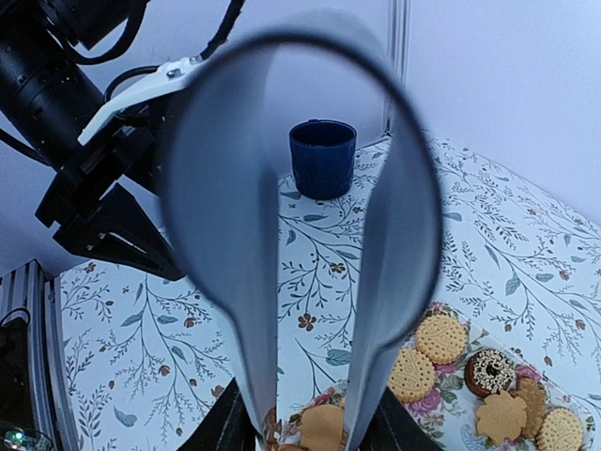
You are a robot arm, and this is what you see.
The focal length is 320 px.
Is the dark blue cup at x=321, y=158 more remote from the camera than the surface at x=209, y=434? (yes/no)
yes
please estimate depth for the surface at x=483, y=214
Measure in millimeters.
Approximately 399 mm.
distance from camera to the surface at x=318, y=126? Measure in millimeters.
Around 445 mm.
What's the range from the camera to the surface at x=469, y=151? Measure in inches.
About 21.3 in.
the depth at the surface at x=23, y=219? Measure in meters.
I'd say 0.335 m.
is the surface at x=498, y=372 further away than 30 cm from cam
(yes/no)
no
